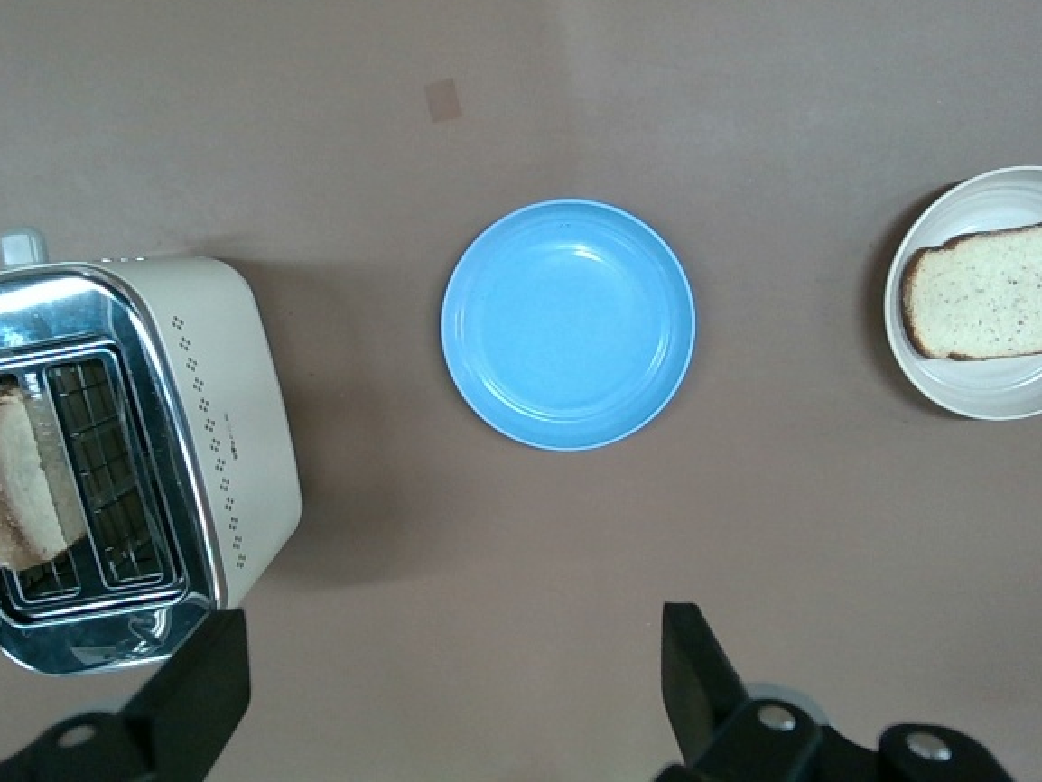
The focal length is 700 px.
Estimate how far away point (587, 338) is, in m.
0.567
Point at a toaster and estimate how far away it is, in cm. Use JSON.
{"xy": [139, 358], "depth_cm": 39.8}
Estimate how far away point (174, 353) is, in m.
0.416
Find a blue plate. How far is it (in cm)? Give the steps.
Position in the image: (567, 307)
Edge pixels: (441, 324), (694, 324)
Apparent size = 694 - 441 = 253 px
Physical size ~ 20.0 cm
Depth = focal length * physical size / apparent size = 700 * 20.0 / 253 = 55.3 cm
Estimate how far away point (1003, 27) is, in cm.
53.2
